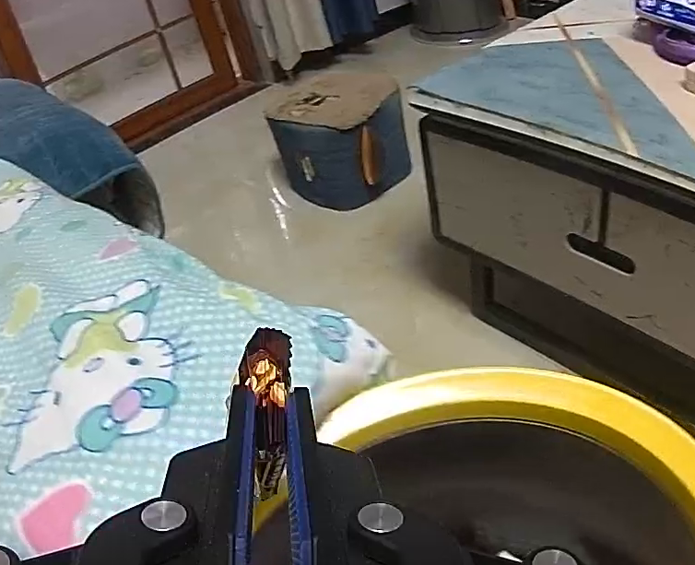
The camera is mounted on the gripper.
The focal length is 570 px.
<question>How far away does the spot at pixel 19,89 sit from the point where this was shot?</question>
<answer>That's 1183 millimeters.</answer>
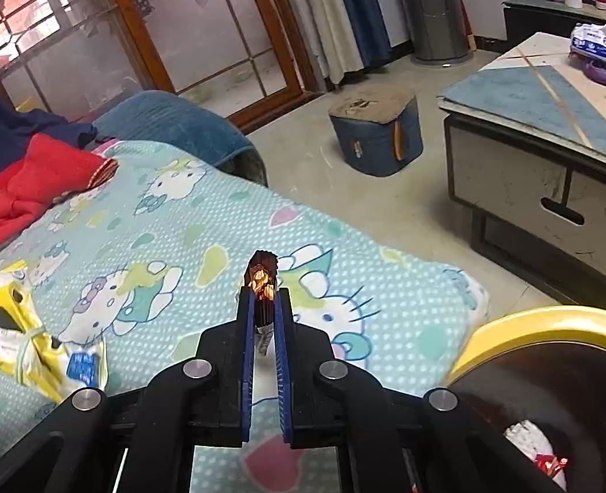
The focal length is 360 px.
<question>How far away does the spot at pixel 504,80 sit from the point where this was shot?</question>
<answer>That's 670 millimeters.</answer>
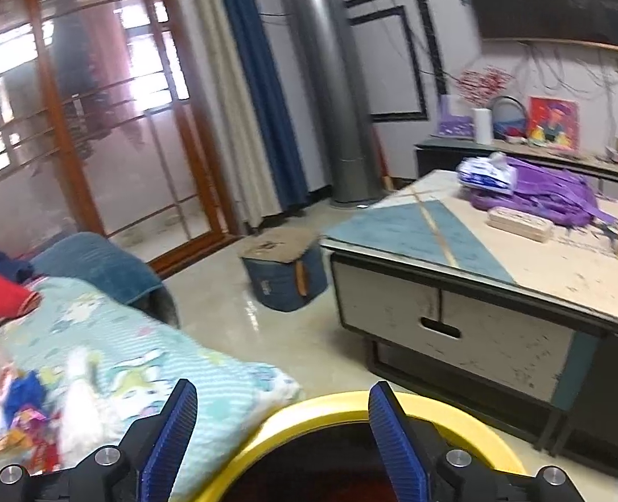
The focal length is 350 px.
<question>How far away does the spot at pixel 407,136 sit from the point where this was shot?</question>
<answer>That's 2273 millimeters.</answer>
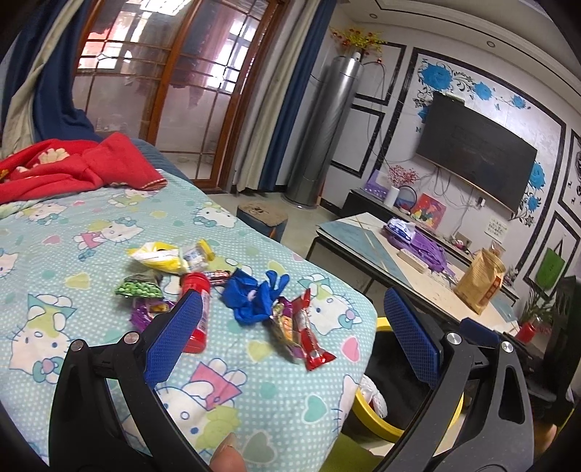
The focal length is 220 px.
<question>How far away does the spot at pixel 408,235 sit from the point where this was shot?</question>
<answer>That's 1054 millimeters.</answer>
